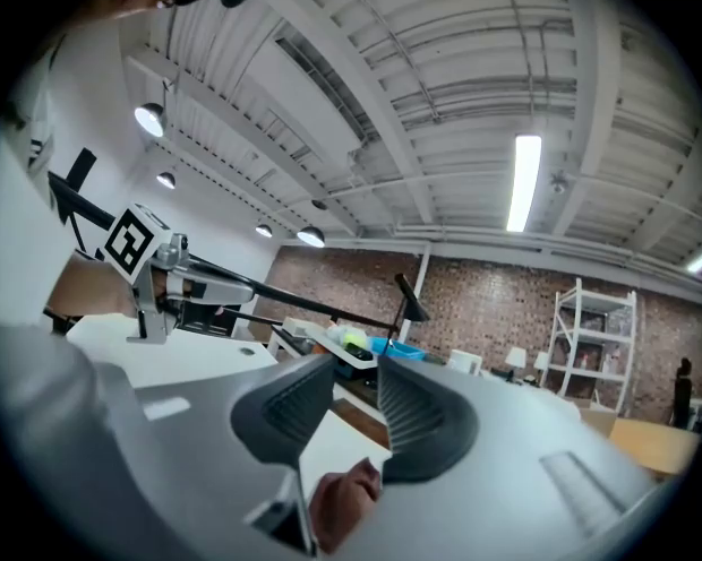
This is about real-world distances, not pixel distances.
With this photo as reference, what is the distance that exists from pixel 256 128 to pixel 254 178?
1.789 m

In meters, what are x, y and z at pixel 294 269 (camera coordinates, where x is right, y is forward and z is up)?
(-1.817, 5.374, 0.343)

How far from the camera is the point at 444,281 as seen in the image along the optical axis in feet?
8.540

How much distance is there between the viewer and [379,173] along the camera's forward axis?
2.256 meters

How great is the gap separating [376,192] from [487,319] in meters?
2.556

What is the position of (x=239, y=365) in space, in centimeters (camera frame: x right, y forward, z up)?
(-32.9, 42.6, -25.5)

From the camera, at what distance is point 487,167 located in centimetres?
142.6

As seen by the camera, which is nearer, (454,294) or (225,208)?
(454,294)

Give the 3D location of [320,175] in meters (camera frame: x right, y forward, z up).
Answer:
(-0.555, 2.780, 1.905)

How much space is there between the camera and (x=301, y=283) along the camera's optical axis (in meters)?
4.892

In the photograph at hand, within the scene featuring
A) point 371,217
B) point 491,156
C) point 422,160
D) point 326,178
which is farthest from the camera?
point 371,217

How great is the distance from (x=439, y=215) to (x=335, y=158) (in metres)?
1.948

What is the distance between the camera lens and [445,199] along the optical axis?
7.383 feet

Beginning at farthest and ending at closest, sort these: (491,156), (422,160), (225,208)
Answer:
1. (225,208)
2. (422,160)
3. (491,156)

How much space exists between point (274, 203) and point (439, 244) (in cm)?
420.3

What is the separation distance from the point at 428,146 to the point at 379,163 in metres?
0.722

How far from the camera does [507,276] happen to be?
2.008 metres

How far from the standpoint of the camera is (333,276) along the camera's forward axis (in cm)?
421.4

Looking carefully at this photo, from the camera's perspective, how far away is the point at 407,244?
3.198 metres

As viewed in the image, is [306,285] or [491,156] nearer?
[491,156]

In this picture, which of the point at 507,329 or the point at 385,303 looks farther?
the point at 385,303

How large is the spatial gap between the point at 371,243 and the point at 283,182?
7.942 feet

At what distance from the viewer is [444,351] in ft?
7.390
